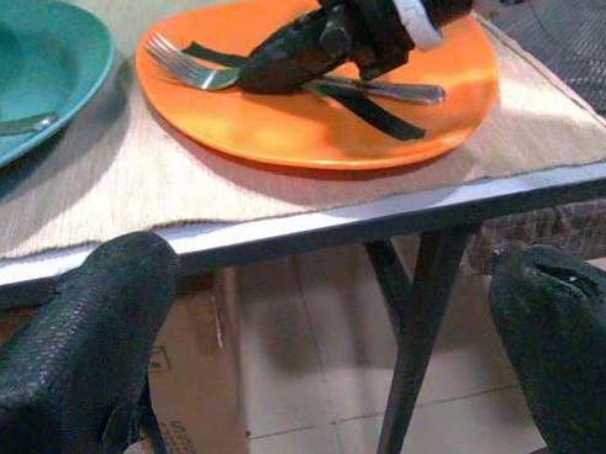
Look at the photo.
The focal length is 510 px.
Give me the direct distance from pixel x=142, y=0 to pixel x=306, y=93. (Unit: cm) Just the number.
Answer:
20.6
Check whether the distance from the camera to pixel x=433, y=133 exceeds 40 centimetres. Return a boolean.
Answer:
false
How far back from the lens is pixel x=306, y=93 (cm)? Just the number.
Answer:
28.5
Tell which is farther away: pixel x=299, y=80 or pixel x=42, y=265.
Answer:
pixel x=299, y=80
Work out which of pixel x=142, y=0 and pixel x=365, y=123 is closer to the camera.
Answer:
pixel x=365, y=123
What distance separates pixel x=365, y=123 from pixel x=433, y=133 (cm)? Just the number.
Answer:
3.6
